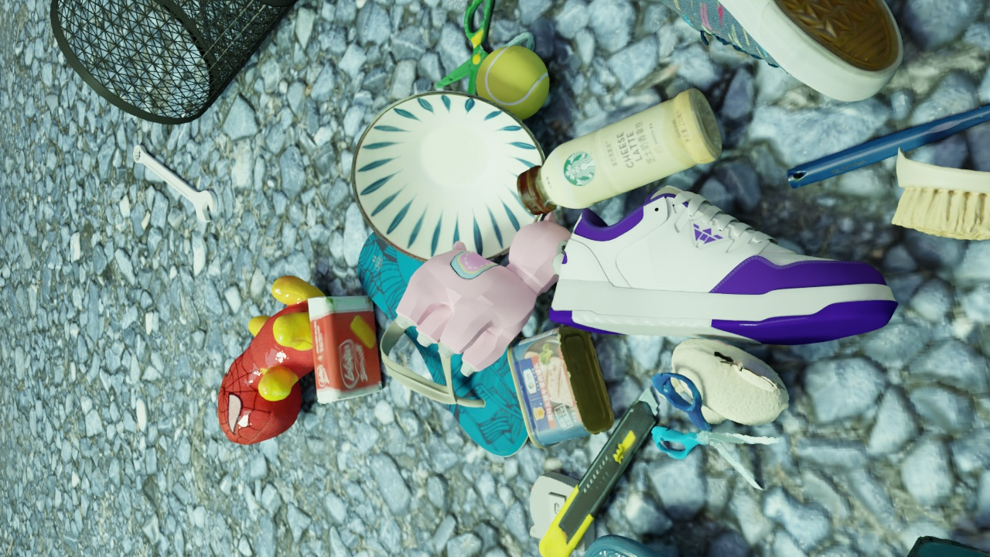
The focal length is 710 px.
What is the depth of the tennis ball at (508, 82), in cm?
63.3
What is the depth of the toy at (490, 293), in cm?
62.6
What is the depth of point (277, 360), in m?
0.80
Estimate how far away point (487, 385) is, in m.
0.69
